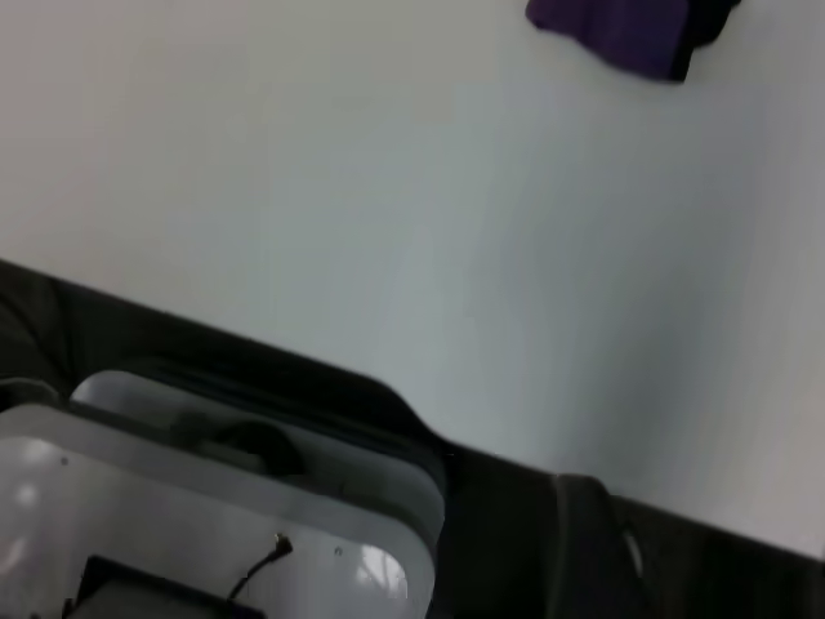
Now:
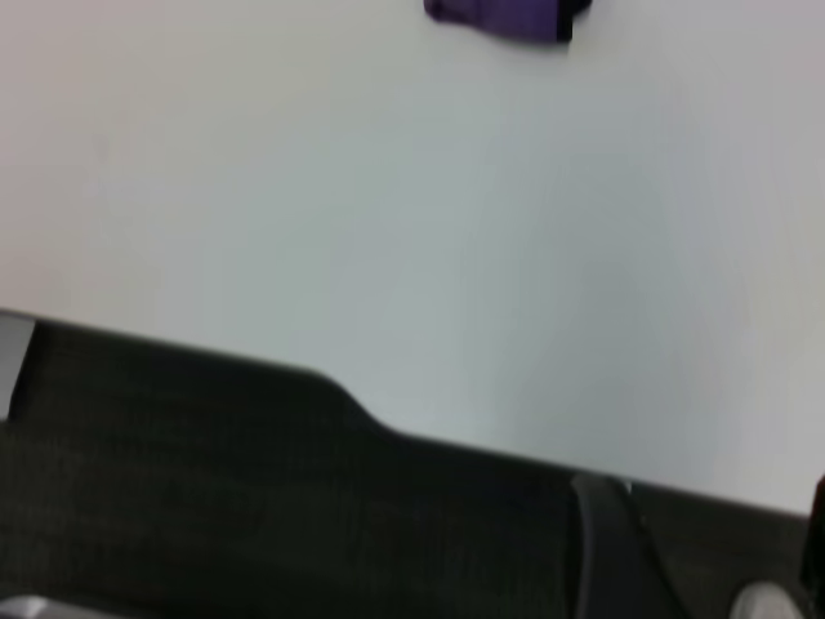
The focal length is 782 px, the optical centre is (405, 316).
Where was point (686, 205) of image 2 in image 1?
[766, 280]
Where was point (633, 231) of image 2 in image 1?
[705, 300]
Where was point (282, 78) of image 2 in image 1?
[365, 82]
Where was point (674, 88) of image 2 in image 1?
[790, 143]
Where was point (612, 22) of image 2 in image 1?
[741, 51]
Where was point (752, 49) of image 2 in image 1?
out of view
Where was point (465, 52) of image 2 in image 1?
[567, 71]
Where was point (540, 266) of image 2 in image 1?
[603, 324]
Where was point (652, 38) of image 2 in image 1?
[782, 77]
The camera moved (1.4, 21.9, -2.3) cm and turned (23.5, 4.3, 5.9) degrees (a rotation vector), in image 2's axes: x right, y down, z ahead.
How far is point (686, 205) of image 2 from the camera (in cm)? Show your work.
Same point in image 1: (766, 280)
Lens distortion: small
Corrected for the turn = (766, 280) rotated by (-23.5, -4.3, -5.9) degrees = (726, 573)
Parallax in y = 573 - 205 = 368 px
Pixels from centre = 573 - 316 = 257 px
Depth = (focal length * move down - pixels from centre * move ahead) / parallax = (782 * 21.9 - 257 * (-2.3)) / 368 = (17125.8 - (-591.1)) / 368 = 17716.9 / 368 = 48.1 cm
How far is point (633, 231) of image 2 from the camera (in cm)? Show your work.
Same point in image 1: (705, 300)
Lens distortion: small
Corrected for the turn = (705, 300) rotated by (-23.5, -4.3, -5.9) degrees = (671, 602)
Parallax in y = 602 - 231 = 371 px
Pixels from centre = 602 - 316 = 286 px
Depth = (focal length * move down - pixels from centre * move ahead) / parallax = (782 * 21.9 - 286 * (-2.3)) / 371 = (17125.8 - (-657.8)) / 371 = 17783.6 / 371 = 47.9 cm
